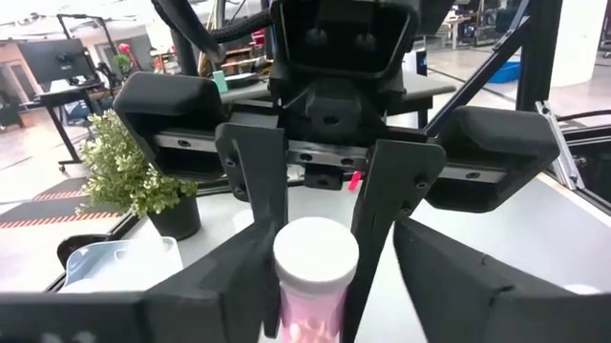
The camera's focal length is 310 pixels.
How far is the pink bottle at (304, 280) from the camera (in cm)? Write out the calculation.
Real span ~ 2.1 cm
Edge pixels: (279, 280), (351, 280)
Span in pixels = 351 - 279 = 72 px
Depth = focal length * real span / span in pixels = 310 * 2.1 / 72 = 9.0 cm
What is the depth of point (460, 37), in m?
4.64
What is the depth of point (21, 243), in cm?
228.6
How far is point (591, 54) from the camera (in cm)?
310.8
